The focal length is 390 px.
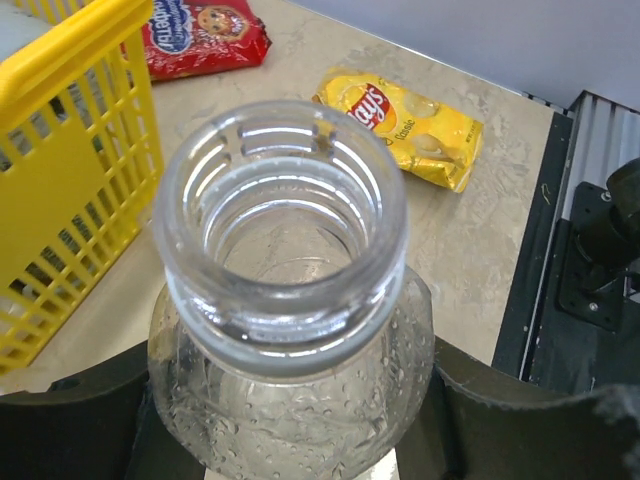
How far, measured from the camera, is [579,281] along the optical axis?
44.6cm

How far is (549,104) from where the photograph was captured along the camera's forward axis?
0.632 metres

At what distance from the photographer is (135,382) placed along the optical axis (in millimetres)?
74

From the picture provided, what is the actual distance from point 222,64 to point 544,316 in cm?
52.2

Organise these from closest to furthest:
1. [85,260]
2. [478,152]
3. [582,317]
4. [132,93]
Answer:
[132,93], [85,260], [582,317], [478,152]

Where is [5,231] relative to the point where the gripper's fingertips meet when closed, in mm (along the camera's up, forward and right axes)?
(32, 102, -200)

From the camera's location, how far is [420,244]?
45.8 cm

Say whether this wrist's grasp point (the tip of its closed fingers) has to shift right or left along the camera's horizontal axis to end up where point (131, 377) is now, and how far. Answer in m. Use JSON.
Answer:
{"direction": "left", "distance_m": 0.031}

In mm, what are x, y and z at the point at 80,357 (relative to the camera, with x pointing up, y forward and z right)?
(-107, 362, -231)

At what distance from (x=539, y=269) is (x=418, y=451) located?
44.3cm

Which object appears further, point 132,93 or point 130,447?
point 132,93

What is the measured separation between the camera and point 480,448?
5.5cm

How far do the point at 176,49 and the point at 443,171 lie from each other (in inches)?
15.13

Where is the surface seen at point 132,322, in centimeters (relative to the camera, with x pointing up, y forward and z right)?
(-7.8, 38.2, -19.1)

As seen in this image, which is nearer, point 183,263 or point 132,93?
point 183,263

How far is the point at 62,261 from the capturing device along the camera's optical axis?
321 mm

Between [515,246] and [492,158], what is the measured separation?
0.137 metres

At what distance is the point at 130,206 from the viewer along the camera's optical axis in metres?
0.377

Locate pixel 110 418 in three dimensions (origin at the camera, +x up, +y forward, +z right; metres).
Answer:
(-0.028, 0.063, -0.035)

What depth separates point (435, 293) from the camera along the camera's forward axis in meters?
0.431

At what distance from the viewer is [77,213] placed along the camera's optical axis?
1.009 ft

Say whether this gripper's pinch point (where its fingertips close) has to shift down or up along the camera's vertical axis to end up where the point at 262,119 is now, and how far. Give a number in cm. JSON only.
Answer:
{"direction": "up", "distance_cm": 5.4}

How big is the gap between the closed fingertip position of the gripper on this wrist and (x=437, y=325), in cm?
30.1

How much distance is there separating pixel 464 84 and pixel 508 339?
0.399 metres

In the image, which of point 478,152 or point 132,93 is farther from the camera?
point 478,152

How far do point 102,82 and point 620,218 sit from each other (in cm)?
50.2

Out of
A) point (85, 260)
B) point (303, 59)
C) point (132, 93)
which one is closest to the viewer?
point (132, 93)
